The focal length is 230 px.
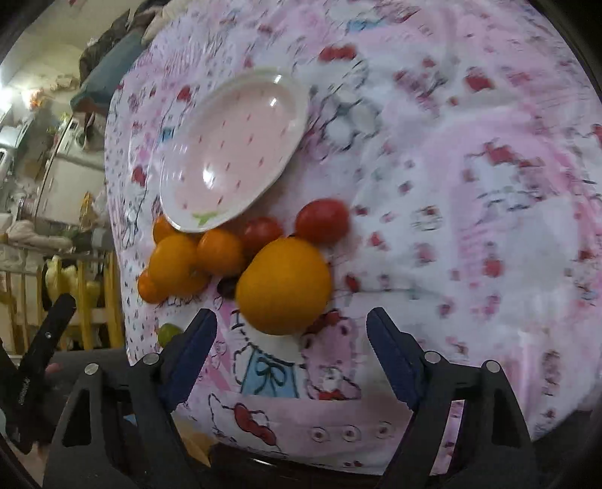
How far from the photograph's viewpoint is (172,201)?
0.232m

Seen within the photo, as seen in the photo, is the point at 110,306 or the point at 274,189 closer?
the point at 274,189

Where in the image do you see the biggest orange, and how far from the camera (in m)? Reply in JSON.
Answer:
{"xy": [284, 283], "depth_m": 0.123}

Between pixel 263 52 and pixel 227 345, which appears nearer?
pixel 227 345

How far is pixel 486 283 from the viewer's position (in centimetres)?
9.6

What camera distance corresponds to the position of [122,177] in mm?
380

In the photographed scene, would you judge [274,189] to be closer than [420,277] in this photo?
No

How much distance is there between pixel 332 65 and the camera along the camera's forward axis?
0.550 feet

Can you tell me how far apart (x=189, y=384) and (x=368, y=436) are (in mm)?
120

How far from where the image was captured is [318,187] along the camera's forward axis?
6.78 inches

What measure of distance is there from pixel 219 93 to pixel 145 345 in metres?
0.339

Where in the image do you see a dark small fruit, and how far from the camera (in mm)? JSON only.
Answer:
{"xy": [226, 286], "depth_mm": 197}

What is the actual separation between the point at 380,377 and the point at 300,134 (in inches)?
6.80

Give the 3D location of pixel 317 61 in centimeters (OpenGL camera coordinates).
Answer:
(2.7, 19.2, -17.8)

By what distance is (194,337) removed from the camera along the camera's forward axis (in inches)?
3.38

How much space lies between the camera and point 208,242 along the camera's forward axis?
7.05 inches

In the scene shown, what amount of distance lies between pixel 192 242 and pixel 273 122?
0.142m

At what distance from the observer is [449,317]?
98 mm

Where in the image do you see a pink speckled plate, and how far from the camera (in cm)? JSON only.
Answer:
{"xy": [241, 147], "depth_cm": 22.4}

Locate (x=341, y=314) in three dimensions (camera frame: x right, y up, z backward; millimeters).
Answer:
(32, -41, -142)
